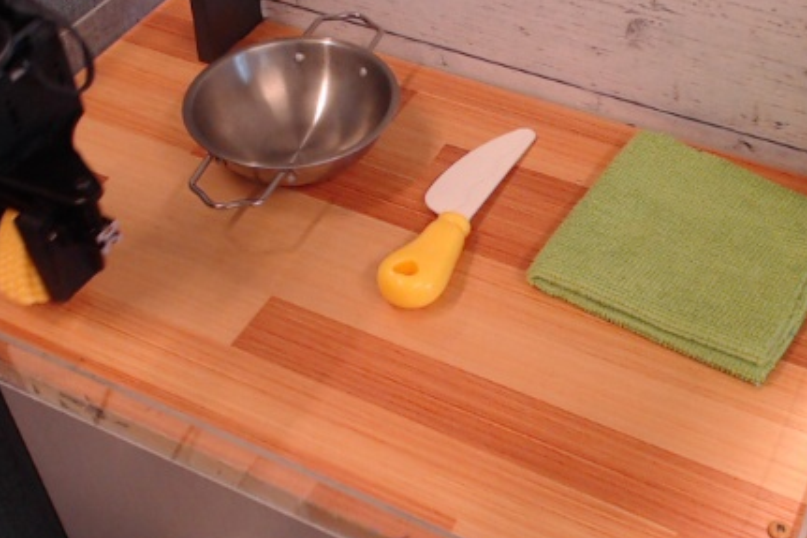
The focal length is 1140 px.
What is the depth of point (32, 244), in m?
0.423
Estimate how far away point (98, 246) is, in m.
0.417
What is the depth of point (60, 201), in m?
0.414
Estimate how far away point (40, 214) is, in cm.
41.5
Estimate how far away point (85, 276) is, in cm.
45.4
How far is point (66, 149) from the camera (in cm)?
41.7
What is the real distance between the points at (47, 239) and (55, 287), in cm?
3.3
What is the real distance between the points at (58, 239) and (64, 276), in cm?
2.0
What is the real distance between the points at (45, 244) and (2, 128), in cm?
4.4
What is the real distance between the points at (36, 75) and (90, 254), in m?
0.078
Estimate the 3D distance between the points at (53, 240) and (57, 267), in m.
0.014
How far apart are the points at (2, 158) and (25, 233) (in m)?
0.029
